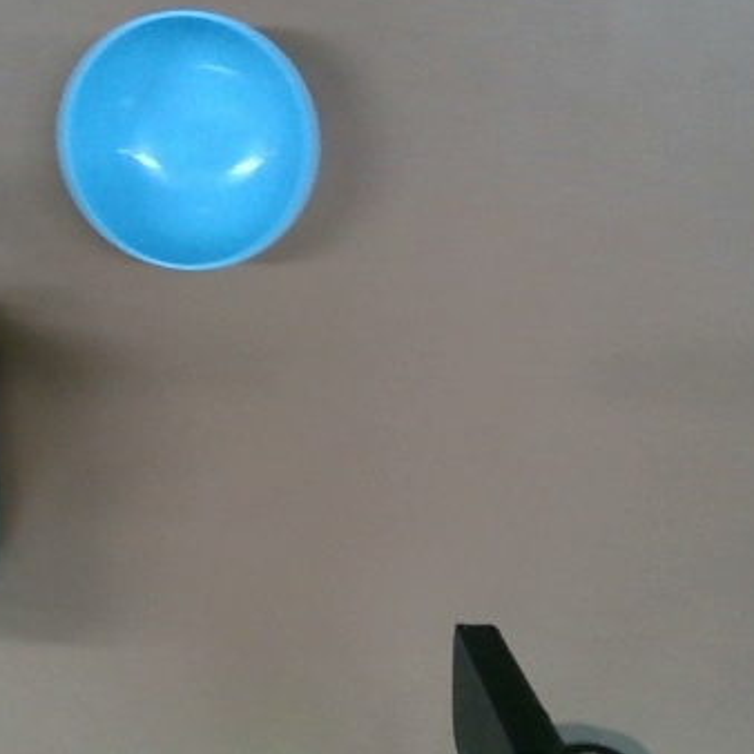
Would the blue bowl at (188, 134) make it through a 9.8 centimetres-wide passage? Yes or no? no
